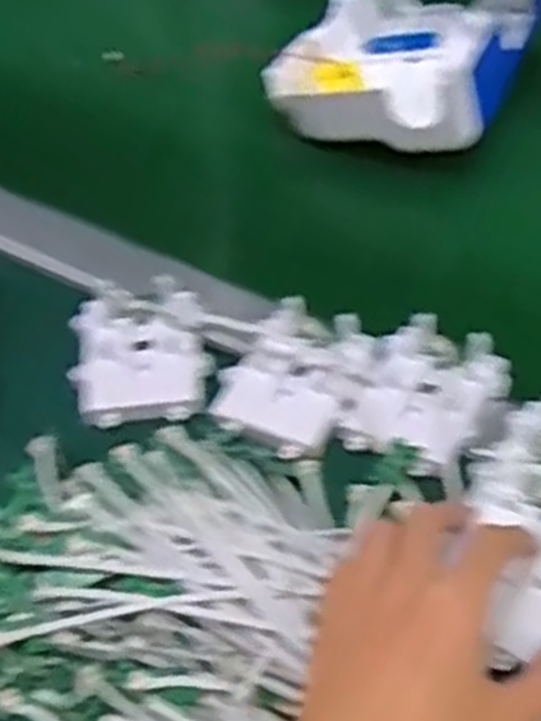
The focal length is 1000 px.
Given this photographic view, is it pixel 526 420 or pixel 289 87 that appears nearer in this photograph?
pixel 526 420

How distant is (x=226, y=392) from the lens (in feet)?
1.778

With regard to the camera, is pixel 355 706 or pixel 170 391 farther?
pixel 170 391

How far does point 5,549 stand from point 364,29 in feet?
1.505

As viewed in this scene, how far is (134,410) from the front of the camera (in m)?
0.540

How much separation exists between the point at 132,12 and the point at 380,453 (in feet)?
2.297

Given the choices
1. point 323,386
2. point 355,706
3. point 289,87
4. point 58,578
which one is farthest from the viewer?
point 289,87

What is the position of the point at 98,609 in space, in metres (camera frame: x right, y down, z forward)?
(-0.077, 0.112, 0.443)

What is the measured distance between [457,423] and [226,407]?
12.2cm

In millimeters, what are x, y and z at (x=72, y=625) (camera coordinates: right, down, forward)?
(-88, 118, 438)

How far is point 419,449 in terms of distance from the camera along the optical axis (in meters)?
0.503

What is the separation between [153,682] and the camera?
0.422m

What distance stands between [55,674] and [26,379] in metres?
0.174

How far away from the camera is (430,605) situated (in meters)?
0.363

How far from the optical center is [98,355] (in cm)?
56.2

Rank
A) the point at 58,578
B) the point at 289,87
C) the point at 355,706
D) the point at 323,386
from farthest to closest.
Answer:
the point at 289,87 > the point at 323,386 > the point at 58,578 > the point at 355,706

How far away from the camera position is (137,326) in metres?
0.576

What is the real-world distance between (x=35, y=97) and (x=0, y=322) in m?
0.579

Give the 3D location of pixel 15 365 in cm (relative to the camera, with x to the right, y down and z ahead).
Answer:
(-13.6, 0.5, 55.7)

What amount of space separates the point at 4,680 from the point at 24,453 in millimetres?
127

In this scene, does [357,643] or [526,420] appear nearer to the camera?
[357,643]

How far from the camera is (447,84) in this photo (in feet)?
2.020

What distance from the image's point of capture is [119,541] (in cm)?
46.2
